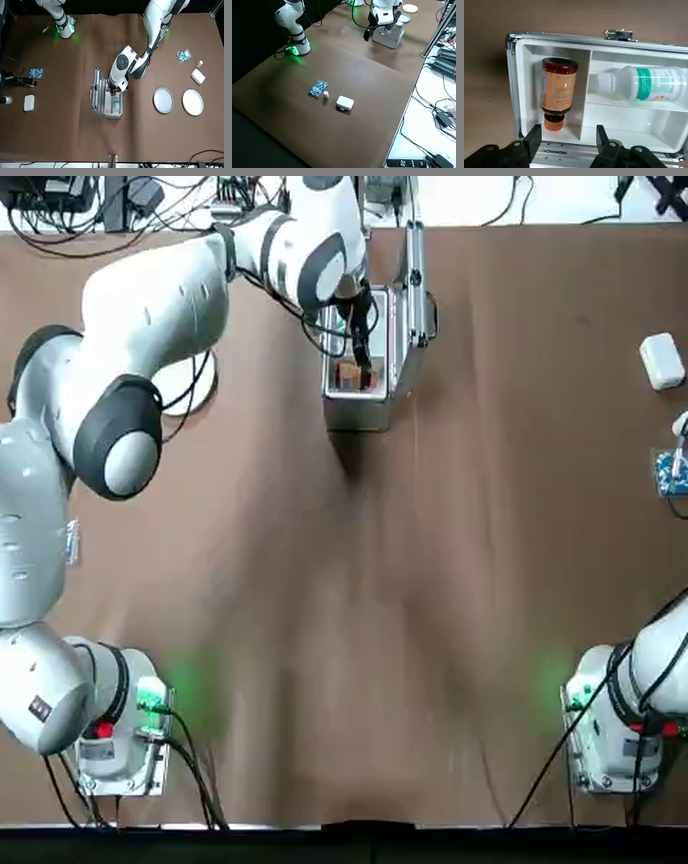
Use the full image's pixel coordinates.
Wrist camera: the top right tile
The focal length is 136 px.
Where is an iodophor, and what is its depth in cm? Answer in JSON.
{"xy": [558, 91], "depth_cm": 16.1}
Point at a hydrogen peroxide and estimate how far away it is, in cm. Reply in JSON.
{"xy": [646, 84], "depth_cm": 15.3}
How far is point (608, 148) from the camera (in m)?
0.099
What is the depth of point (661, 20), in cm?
23.7
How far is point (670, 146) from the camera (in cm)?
19.8
